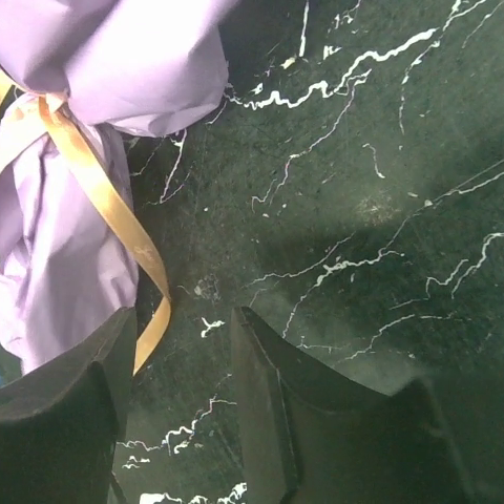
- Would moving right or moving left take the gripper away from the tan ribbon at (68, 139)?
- Right
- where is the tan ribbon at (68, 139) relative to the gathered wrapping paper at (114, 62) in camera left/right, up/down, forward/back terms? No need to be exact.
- Left by 0.02 metres, down by 0.02 metres, forward by 0.03 metres
